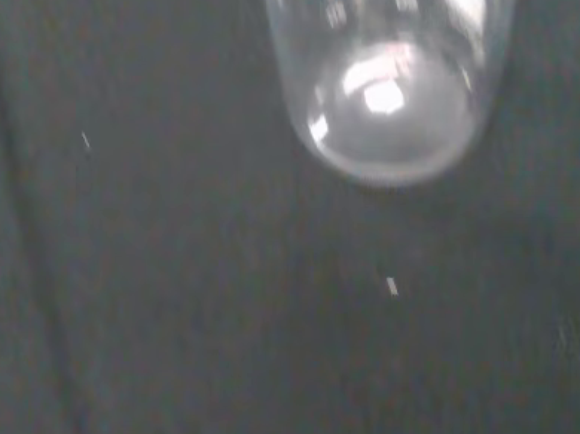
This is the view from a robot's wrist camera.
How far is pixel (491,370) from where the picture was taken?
Approximately 19.7 centimeters
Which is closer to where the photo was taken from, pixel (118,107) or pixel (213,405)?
Pixel (213,405)
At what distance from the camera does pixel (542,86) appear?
Approximately 23.2 centimeters
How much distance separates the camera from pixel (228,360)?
Approximately 20.4 centimeters
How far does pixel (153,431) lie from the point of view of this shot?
Approximately 19.8 centimeters
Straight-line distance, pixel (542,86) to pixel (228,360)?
Approximately 10.3 centimeters
